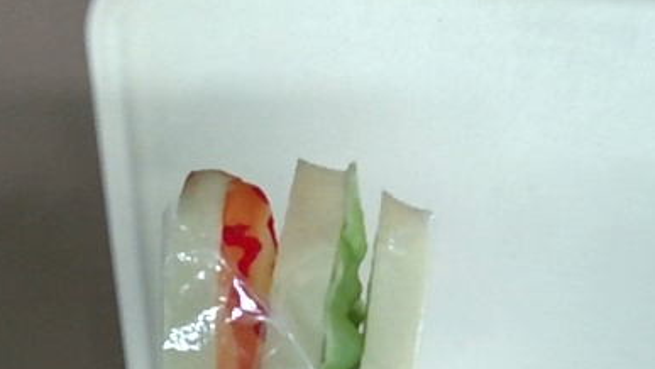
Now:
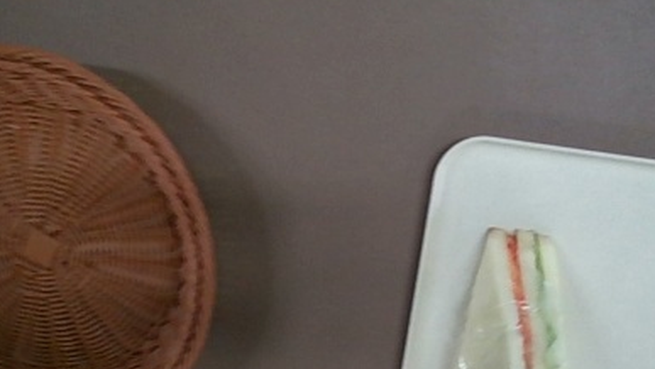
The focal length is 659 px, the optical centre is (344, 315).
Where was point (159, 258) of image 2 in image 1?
out of view
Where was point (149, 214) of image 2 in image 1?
out of view
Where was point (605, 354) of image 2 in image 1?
[429, 305]
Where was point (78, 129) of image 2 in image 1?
out of view
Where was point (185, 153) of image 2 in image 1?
out of view
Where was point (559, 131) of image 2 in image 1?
out of view
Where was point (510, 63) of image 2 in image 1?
out of view
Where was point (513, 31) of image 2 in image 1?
out of view
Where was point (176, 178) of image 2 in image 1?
out of view
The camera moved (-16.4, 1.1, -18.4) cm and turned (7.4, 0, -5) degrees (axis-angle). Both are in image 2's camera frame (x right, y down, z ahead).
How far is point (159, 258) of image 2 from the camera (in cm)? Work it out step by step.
In image 1: out of view, so can't triangulate
Estimated depth: about 50.5 cm
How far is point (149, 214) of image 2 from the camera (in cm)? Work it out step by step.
In image 1: out of view, so can't triangulate
Estimated depth: about 49.5 cm
